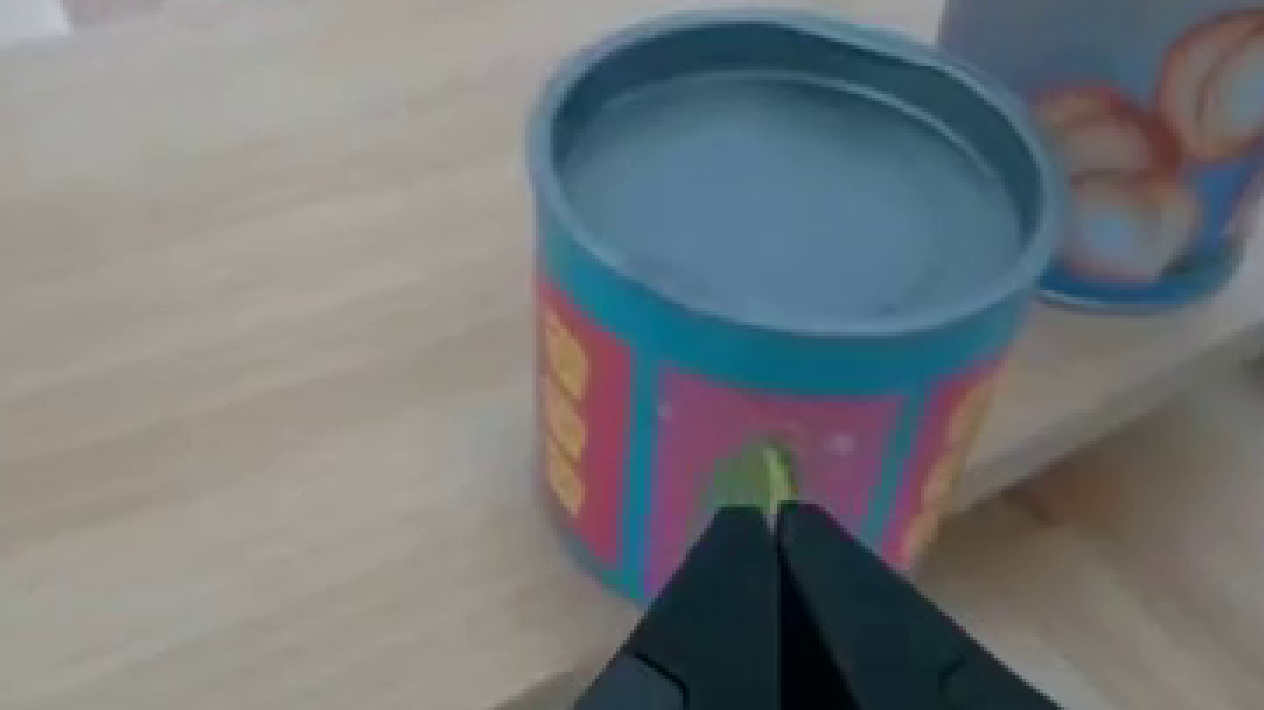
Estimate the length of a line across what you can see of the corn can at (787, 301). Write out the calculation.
True size ≈ 5.8 cm
Edges: (538, 310), (1035, 294)
Size in the image = sqrt((1035 - 538)^2 + (310 - 294)^2) = 497 px
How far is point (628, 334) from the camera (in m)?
0.128
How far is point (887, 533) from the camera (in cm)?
14.9
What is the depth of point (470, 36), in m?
0.260
